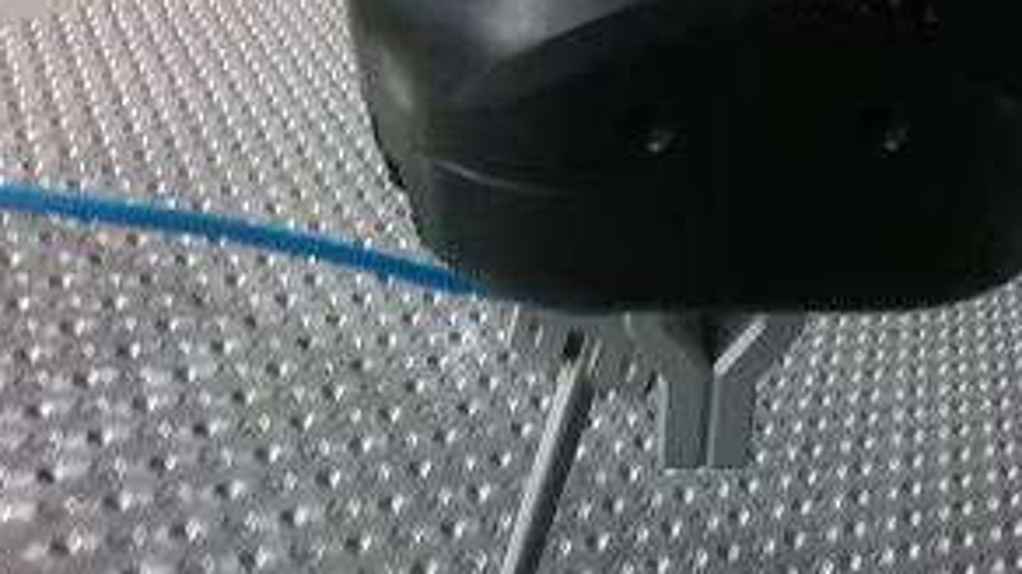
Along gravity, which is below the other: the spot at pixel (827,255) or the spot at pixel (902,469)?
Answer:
The spot at pixel (902,469) is lower.
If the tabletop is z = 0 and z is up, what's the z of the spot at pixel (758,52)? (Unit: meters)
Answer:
Its height is 0.195 meters.
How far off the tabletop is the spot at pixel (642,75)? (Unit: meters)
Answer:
It's 0.191 meters up.
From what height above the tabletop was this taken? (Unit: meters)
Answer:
It's 0.213 meters up.
